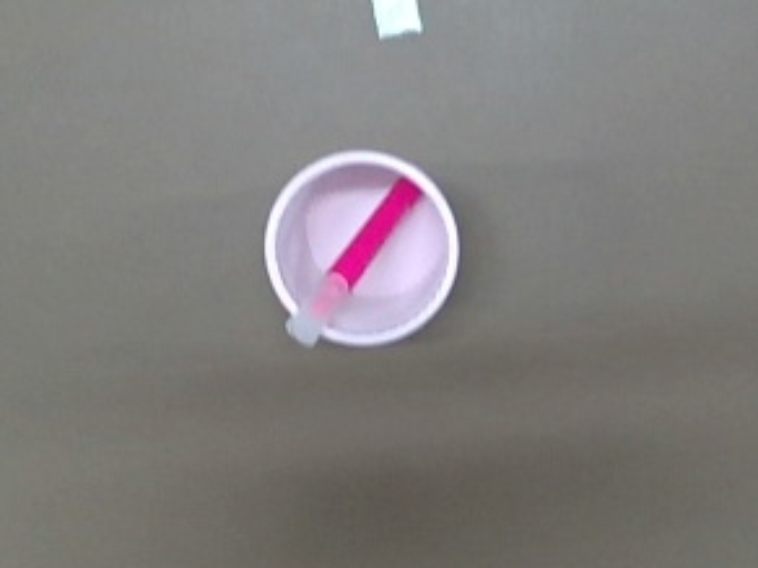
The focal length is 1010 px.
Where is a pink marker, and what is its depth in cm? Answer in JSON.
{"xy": [305, 325], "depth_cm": 50.0}
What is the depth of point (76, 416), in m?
0.58
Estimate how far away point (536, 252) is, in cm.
55.9
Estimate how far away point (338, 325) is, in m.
0.52
